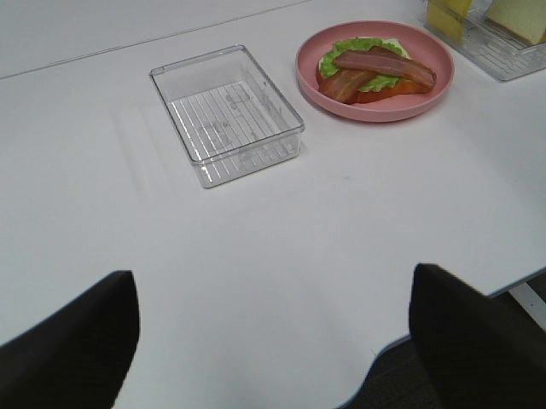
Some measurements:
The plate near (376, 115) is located 426 mm from the end effector's fingertips.
